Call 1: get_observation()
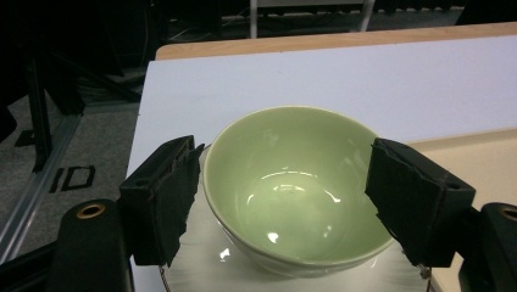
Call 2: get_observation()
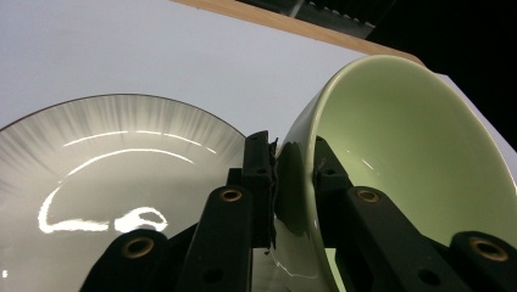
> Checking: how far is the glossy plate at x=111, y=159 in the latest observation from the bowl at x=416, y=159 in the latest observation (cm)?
20.8 centimetres
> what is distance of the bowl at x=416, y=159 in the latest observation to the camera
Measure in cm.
18.1 centimetres
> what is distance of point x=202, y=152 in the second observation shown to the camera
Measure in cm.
20.5 centimetres
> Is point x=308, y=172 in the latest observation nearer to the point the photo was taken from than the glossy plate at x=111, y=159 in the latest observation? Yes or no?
Yes
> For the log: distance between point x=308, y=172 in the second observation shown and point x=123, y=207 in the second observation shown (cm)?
13.5 centimetres
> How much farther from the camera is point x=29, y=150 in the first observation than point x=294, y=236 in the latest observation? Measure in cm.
99.8 centimetres
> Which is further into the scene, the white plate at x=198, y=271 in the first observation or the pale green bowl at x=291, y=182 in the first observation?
The pale green bowl
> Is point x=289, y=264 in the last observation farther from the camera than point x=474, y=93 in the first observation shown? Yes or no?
No
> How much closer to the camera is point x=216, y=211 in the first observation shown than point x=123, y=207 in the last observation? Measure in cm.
3.0 centimetres
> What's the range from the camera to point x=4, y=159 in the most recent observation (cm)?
13.9 centimetres
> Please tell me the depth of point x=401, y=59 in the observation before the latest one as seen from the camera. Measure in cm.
40.3 centimetres
